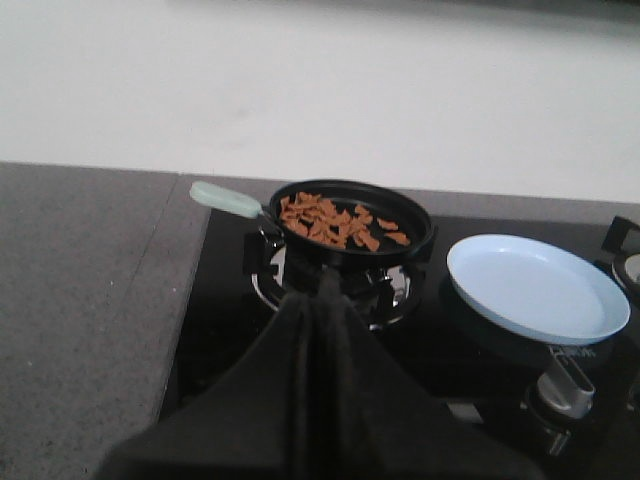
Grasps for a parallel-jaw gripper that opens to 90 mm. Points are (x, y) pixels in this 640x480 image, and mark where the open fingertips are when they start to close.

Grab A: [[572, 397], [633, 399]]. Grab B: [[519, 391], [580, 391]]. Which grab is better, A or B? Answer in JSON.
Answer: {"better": "B", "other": "finger_hits_object"}

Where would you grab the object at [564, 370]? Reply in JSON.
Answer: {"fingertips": [[518, 387], [601, 412]]}

